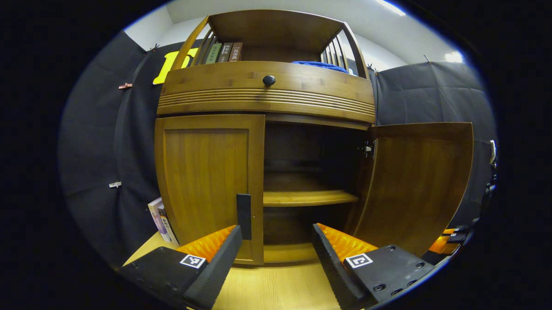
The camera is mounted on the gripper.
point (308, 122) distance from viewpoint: 32.1 centimetres
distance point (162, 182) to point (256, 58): 77.2 centimetres
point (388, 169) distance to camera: 26.3 centimetres
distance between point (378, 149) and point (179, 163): 47.9 centimetres
